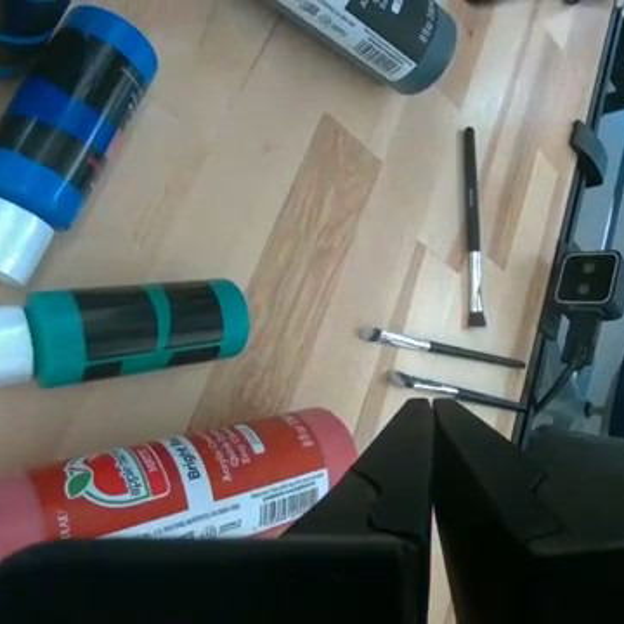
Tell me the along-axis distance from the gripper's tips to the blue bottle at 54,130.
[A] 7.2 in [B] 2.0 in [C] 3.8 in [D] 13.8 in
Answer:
C
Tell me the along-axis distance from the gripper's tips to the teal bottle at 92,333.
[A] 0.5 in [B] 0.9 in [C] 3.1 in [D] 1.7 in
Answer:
C
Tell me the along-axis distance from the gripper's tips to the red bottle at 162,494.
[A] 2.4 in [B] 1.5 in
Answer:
A
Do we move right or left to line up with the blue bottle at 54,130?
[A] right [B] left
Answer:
B
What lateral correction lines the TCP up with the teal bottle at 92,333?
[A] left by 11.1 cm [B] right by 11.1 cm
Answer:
A
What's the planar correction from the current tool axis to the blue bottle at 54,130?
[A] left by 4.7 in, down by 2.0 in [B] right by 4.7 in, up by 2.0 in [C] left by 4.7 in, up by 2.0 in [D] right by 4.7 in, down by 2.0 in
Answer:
C
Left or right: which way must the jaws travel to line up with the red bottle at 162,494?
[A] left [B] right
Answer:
A
